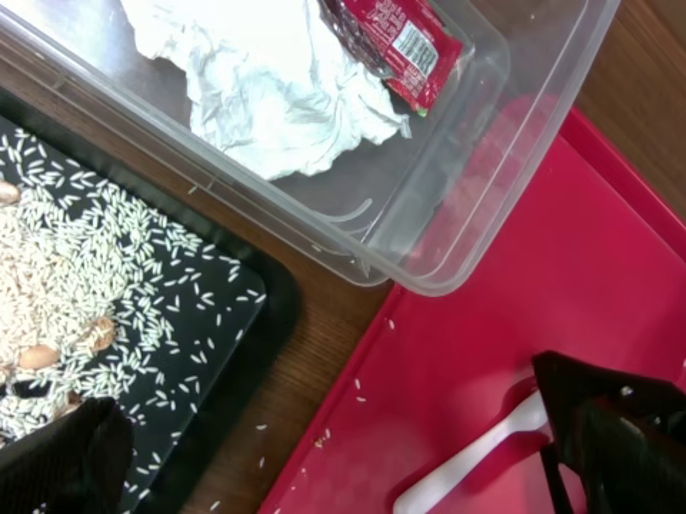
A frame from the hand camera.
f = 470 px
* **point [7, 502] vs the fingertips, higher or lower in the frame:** lower
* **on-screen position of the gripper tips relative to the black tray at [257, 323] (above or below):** below
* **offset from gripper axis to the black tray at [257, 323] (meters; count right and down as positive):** [-0.053, 0.078]
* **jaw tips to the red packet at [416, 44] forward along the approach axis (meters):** 0.226
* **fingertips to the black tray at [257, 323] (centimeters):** 17.9
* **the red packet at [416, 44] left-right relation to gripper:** right
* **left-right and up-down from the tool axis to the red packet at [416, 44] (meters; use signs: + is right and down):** [0.038, -0.066]
